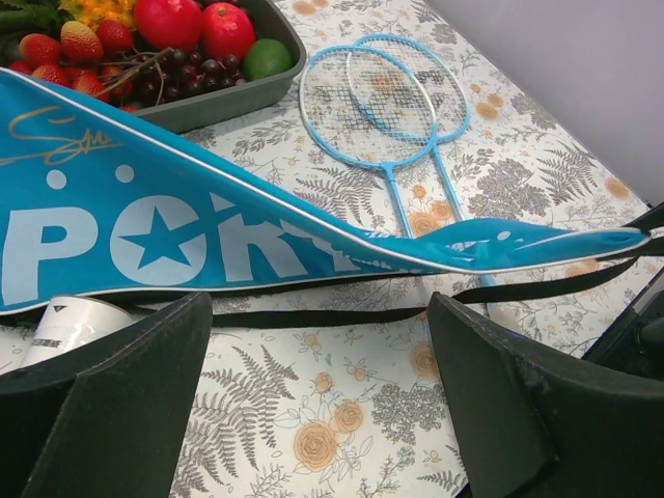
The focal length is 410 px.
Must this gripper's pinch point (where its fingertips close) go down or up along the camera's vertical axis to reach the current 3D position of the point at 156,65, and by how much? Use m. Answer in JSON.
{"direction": "up", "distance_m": 0.223}

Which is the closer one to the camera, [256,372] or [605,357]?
[256,372]

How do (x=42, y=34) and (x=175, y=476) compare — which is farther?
(x=42, y=34)

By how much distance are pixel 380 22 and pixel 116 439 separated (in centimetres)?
79.3

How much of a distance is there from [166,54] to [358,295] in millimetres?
345

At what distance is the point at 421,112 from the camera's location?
61.4 cm

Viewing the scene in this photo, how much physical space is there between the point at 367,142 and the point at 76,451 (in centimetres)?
54.1

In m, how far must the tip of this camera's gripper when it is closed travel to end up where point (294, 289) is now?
0.29

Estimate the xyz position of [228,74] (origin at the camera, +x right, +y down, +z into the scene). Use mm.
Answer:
(-120, -225, 510)

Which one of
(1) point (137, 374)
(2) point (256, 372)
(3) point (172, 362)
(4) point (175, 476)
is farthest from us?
(2) point (256, 372)

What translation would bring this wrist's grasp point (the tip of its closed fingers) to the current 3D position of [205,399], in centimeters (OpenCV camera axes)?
(-10.6, 11.6, 21.9)

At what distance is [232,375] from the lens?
0.38 meters

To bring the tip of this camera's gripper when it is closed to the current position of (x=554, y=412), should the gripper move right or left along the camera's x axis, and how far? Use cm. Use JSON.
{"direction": "right", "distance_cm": 4.2}

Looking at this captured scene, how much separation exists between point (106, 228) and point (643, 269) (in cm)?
68.3

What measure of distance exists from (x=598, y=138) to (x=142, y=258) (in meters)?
0.75

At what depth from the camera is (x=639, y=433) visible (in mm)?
52

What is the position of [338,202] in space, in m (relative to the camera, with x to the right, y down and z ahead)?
(0.019, -0.062, 0.507)

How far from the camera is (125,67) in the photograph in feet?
1.48

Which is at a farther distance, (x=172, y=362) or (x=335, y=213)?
(x=335, y=213)

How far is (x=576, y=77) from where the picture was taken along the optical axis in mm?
685

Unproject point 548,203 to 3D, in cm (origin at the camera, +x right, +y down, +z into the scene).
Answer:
(32.8, -7.1, 59.0)

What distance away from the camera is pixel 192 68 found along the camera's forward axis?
0.49 meters

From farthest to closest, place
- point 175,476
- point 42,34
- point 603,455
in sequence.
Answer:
point 42,34 > point 175,476 > point 603,455

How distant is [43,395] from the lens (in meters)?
0.06

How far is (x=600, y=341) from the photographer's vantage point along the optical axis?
0.50 m

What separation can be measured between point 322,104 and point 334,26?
0.20m

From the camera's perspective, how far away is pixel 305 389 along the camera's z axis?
1.286ft
